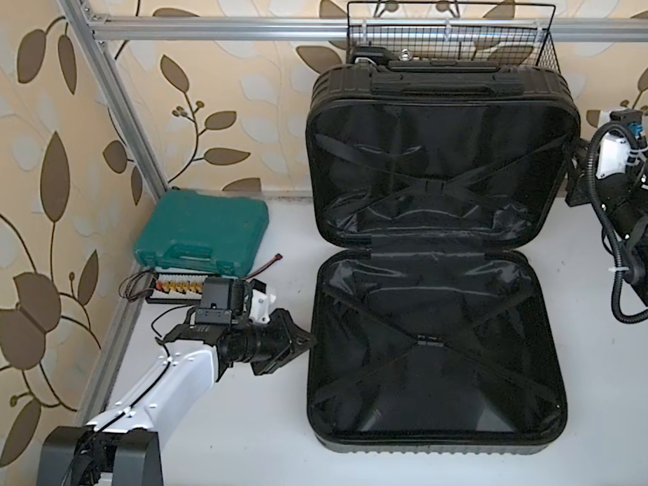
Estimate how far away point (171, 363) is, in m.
0.573
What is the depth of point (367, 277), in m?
1.017
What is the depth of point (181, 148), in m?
1.181
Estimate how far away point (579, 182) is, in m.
0.716
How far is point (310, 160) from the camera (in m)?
0.818
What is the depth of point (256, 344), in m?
0.757
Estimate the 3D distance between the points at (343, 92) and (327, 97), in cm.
2.4
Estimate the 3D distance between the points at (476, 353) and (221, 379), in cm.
47.2
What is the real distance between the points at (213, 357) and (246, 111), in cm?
63.5
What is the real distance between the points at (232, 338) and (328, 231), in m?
0.375
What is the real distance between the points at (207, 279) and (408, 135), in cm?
40.9
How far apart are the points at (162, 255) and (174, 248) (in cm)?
2.9
